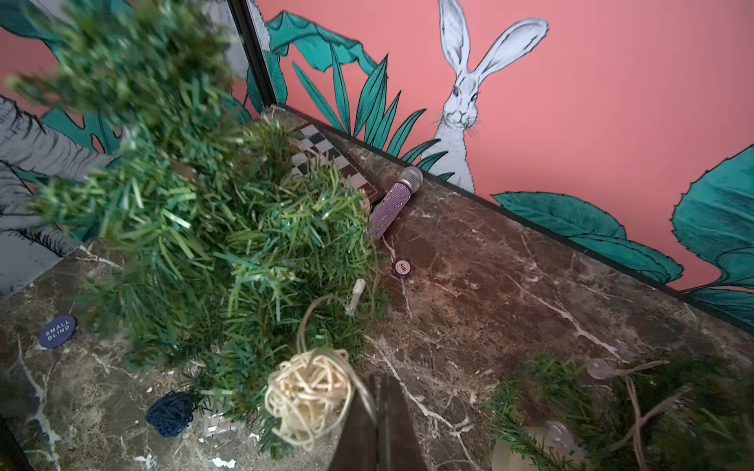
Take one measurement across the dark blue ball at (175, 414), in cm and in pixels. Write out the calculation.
True size ≈ 3.0 cm
Opposite edges: (159, 398), (188, 427)
Size in pixels = √((188 - 159)² + (427 - 398)²) = 41 px
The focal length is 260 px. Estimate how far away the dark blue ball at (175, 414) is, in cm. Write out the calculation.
Depth = focal length × true size / size in pixels = 260 × 3.0 / 41 = 19.0 cm
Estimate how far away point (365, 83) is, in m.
0.564
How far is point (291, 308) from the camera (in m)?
0.178
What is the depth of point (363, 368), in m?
0.394
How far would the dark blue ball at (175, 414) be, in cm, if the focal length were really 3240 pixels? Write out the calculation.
Depth = focal length × true size / size in pixels = 3240 × 3.0 / 41 = 237.1 cm
